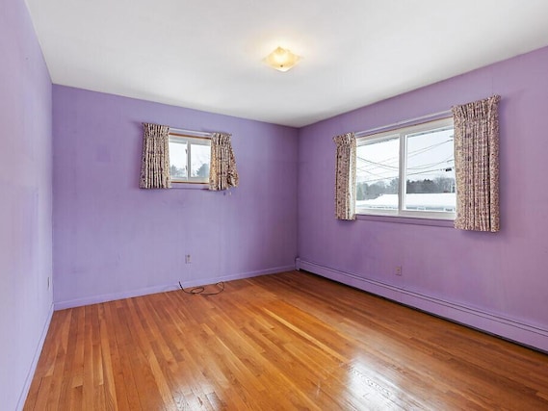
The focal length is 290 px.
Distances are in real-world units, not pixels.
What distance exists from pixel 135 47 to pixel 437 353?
3565mm

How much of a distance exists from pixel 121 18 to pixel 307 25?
1326 millimetres

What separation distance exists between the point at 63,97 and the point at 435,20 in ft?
12.2

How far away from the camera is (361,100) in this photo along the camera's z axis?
144 inches

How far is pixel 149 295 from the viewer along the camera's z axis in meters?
3.72

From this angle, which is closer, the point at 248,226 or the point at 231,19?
the point at 231,19

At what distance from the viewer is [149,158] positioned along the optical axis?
12.1 feet

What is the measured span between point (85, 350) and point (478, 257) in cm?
362

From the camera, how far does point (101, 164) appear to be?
3.49m

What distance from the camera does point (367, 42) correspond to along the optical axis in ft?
7.57

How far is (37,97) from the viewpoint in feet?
7.65

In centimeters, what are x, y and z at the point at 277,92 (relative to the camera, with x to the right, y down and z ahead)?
(5, -135, 343)

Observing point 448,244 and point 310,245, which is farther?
point 310,245

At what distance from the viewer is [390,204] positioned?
11.9 feet

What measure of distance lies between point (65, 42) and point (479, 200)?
12.6 feet

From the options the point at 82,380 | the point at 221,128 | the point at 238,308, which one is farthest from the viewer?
the point at 221,128

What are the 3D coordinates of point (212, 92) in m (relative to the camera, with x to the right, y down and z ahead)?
(-0.74, -1.36, 3.46)

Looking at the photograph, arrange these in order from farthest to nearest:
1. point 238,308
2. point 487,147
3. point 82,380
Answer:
point 238,308, point 487,147, point 82,380

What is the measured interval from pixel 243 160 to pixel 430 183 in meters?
2.65

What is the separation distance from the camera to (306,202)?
4.93 metres

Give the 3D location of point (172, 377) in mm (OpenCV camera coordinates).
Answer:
(-707, 1206, 2017)

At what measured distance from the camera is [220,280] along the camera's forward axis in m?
4.34
